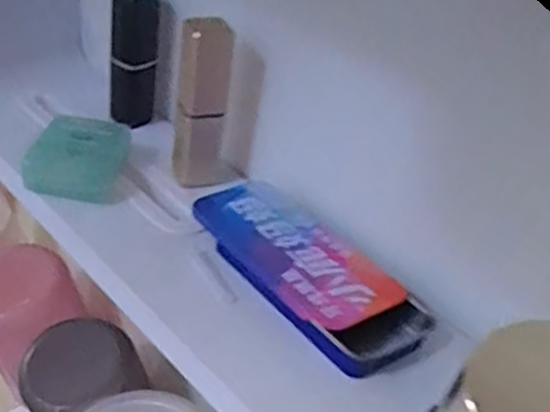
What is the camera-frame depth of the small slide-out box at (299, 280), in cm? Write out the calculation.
Edge pixels: (226, 189), (401, 358)
Actual size across the view ≈ 10.0 cm
Size in pixels = √((401 - 226)² + (358 - 189)²) = 243 px
Focal length ≈ 700 px
Distance from the camera = focal length × actual size / size in pixels = 700 × 10.0 / 243 = 28.8 cm
